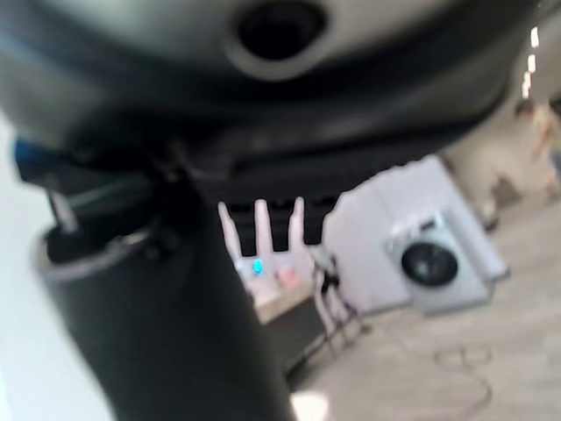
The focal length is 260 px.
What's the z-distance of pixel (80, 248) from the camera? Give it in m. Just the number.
0.060
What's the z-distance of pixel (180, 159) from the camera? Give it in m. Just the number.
0.056
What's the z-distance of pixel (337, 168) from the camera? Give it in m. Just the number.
0.064
